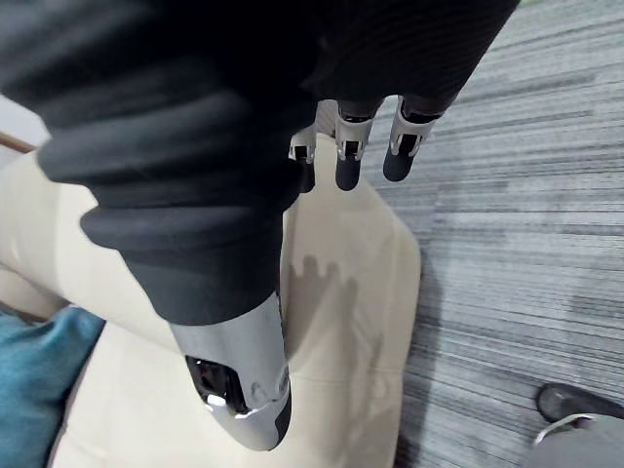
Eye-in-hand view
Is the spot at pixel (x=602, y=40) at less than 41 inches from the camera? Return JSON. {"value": true}
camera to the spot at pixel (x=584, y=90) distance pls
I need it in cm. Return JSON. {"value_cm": 54.5}
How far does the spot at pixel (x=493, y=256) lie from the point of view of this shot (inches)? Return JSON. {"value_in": 22.0}
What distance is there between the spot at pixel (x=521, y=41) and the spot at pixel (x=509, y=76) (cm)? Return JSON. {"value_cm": 9.0}
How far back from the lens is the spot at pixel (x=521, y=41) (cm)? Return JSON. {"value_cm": 63.0}
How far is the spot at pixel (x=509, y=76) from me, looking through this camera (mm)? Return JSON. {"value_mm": 623}
